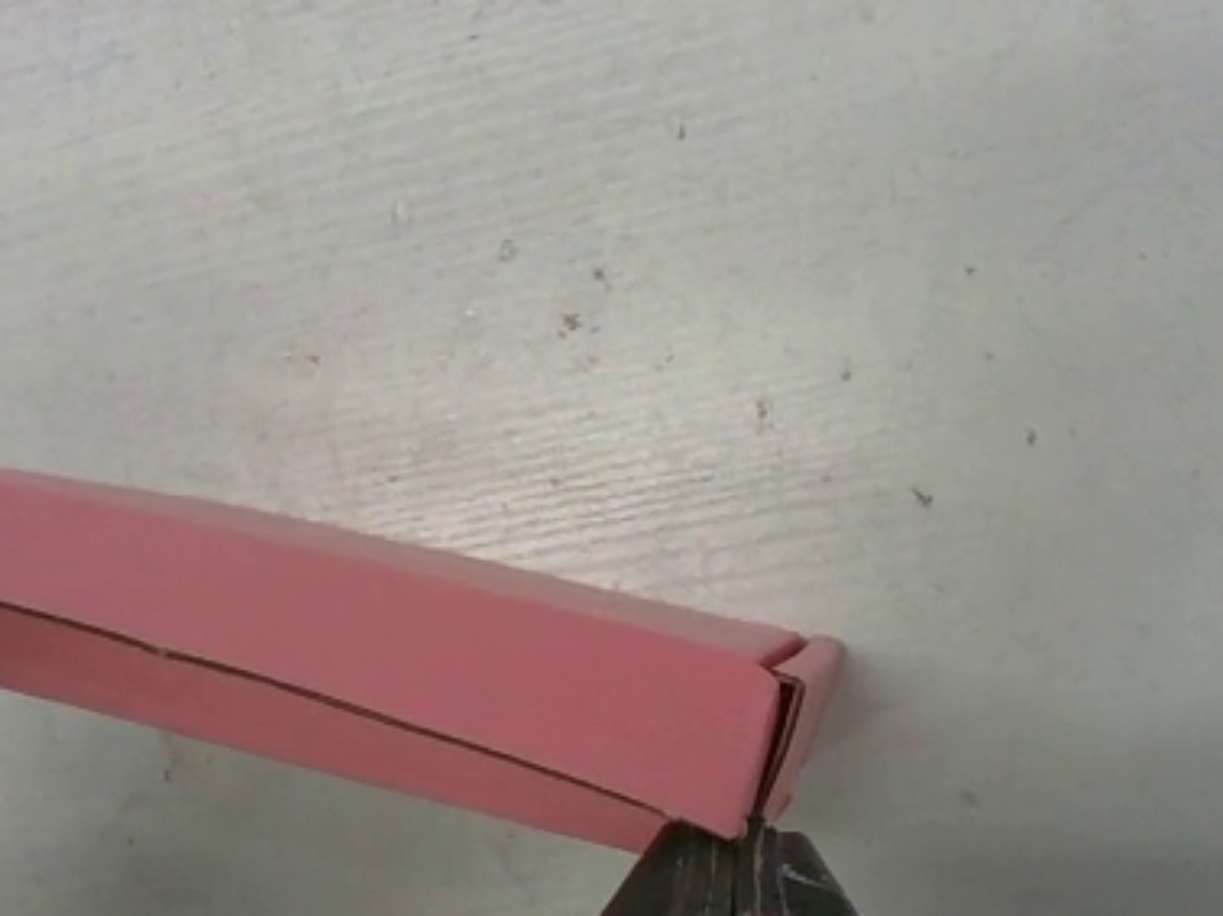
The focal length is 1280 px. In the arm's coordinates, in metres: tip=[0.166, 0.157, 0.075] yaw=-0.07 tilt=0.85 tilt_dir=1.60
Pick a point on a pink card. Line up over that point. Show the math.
Pink card: pixel (541, 700)
Spot straight below the gripper: (715, 806)
Gap right in the picture ≈ -0.018 m
Gap up in the picture ≈ 0.013 m
Picture right, in the arm's axes = (cos(yaw), sin(yaw)) = (cos(-0.07), sin(-0.07)) = (0.998, -0.070)
Picture up, in the arm's axes = (-sin(yaw), cos(yaw)) = (0.070, 0.998)
Move = gap right · picture right + gap up · picture up = -0.018 · (0.998, -0.070) + 0.013 · (0.070, 0.998) = (-0.017, 0.014) m
New position = tip + move = (0.166, 0.157) + (-0.017, 0.014) = (0.149, 0.171) m
Length of the move = √((-0.017)² + 0.014²) = 0.022 m
Already lined up (within 0.02 m)? 0.022 ≥ 0.02, so no
